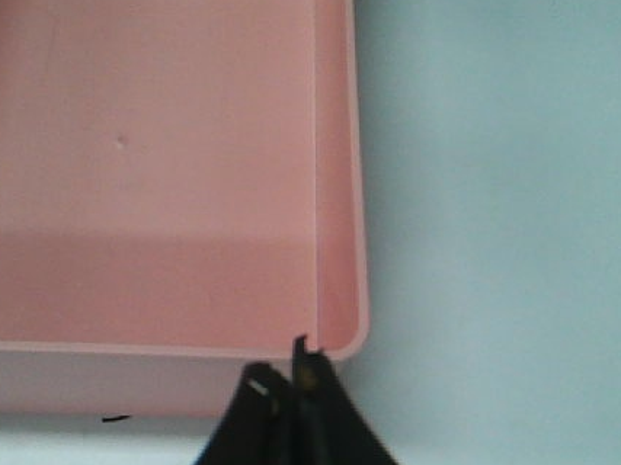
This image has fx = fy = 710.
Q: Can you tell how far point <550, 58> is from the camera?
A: I'd estimate 46 cm.
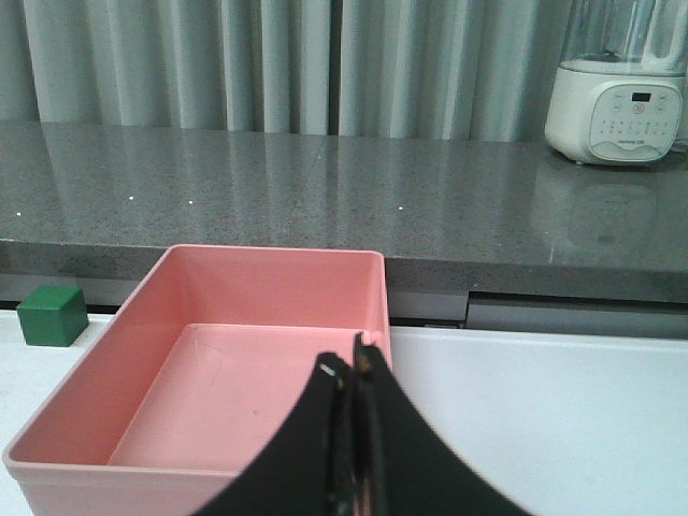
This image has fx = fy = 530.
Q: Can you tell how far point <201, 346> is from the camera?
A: I'd estimate 59 cm.
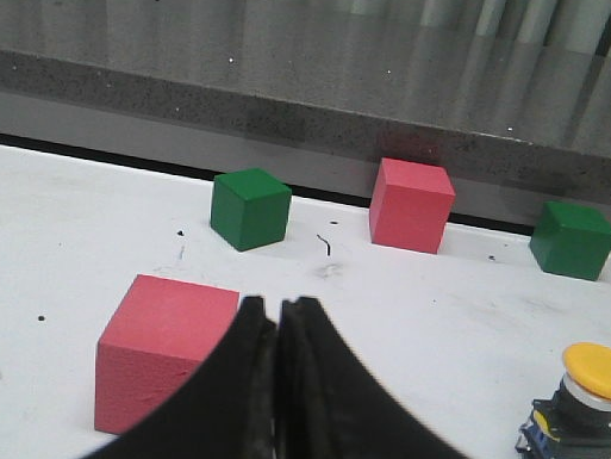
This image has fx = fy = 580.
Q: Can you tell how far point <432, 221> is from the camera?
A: I'd estimate 51 cm.
